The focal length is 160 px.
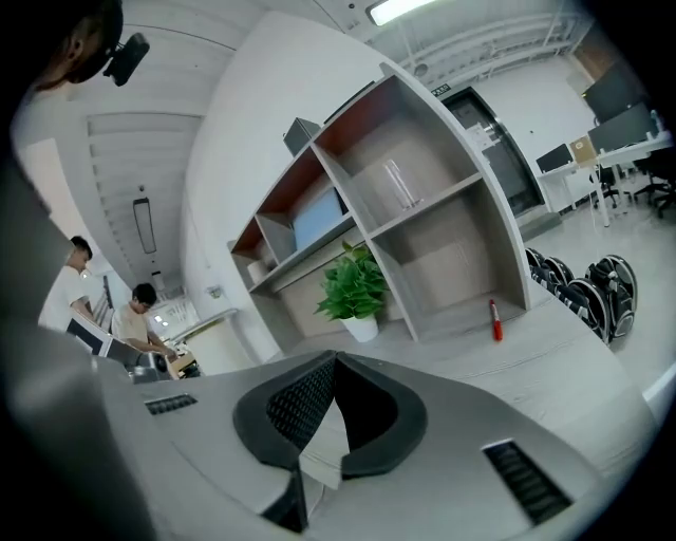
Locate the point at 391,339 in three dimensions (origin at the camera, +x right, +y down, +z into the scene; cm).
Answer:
(14.9, 19.1, 40.2)

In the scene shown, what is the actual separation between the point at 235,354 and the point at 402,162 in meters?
1.16

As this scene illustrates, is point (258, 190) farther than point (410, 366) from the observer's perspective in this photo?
Yes

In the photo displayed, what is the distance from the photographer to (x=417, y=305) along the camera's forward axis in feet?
1.37

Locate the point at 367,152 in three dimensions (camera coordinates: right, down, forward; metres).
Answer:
(0.085, -0.330, 0.386)

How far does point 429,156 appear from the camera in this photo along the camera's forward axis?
31.3cm

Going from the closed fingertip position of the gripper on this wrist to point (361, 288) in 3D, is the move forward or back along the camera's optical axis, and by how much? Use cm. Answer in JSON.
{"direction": "forward", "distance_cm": 26.2}

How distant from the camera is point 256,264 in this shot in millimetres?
651

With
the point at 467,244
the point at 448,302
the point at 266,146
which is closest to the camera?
the point at 467,244

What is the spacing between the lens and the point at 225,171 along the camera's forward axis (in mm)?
799

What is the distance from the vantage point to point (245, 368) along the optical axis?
0.78 meters

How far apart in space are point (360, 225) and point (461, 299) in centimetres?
34.3

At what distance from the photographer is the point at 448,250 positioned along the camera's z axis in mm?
360

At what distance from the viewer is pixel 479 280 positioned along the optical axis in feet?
1.09

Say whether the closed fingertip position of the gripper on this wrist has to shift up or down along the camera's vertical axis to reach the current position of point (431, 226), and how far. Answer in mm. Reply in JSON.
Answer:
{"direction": "up", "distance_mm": 164}

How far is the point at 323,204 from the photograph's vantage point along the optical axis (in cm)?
47.5

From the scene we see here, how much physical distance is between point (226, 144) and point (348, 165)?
92.9cm

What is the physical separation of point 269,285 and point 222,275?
2.633 ft

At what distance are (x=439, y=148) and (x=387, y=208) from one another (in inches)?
8.12

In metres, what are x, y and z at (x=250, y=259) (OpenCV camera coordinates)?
(-0.431, -0.052, 0.742)

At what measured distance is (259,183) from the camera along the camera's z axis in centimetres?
65.9

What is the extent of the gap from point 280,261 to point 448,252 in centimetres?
49.7

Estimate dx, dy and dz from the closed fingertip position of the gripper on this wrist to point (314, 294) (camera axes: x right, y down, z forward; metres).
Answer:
(-0.086, 0.049, 0.543)

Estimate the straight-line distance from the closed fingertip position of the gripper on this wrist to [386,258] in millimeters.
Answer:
287

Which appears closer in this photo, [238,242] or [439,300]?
[439,300]

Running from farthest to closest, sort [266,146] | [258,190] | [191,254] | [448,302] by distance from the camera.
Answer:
[191,254] > [258,190] > [266,146] > [448,302]

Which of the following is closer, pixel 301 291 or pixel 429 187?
pixel 429 187
